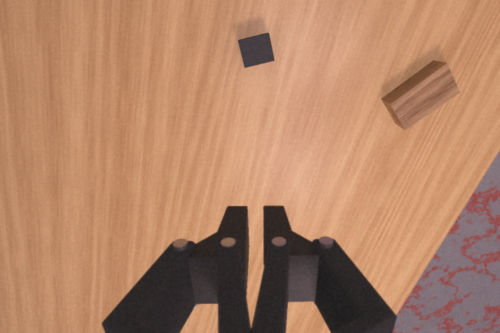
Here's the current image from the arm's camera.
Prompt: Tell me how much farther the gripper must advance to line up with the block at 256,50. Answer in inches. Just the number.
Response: 10.5

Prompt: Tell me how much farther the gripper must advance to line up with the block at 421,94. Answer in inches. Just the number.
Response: 10.5

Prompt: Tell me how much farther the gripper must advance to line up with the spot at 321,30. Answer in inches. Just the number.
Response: 11.6

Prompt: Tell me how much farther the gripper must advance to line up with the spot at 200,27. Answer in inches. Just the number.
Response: 11.4

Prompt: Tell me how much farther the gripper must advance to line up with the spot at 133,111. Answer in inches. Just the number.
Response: 11.1

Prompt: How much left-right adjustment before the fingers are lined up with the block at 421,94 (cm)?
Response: 18.2 to the right

